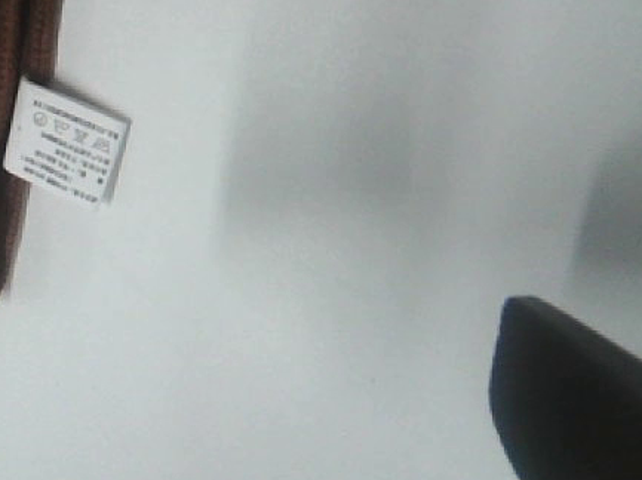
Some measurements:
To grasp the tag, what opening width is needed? My estimate is 1.2 inches.
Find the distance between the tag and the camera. Estimated at 7.4 inches.
